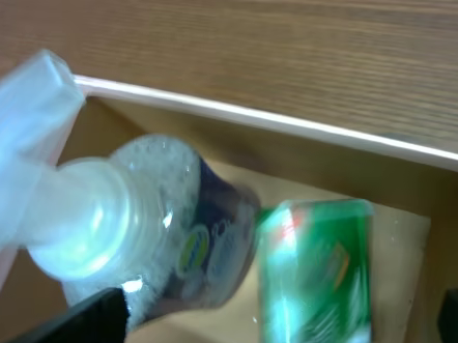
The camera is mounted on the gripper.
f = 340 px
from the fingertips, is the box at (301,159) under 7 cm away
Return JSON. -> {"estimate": false}
